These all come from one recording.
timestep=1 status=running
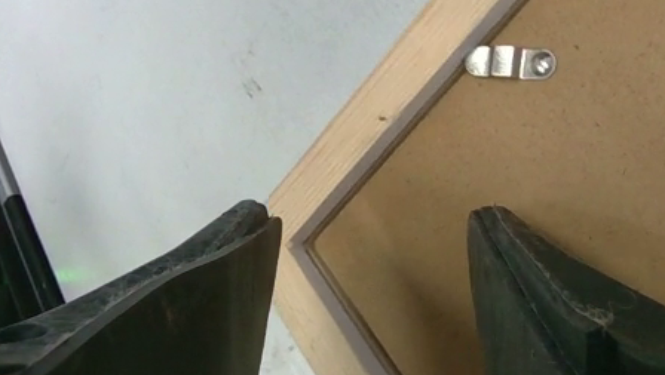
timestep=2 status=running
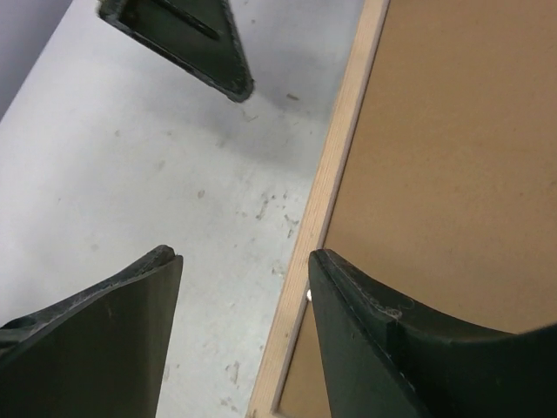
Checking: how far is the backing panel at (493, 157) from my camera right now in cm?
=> 23.7 centimetres
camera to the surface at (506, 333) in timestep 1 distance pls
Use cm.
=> 11.0 centimetres
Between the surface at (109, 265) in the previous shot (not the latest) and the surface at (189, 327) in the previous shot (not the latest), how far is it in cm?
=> 19.7 centimetres
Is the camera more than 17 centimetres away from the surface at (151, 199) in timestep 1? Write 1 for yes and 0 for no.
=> 1
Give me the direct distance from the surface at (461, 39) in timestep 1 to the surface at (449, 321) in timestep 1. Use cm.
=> 7.0 centimetres
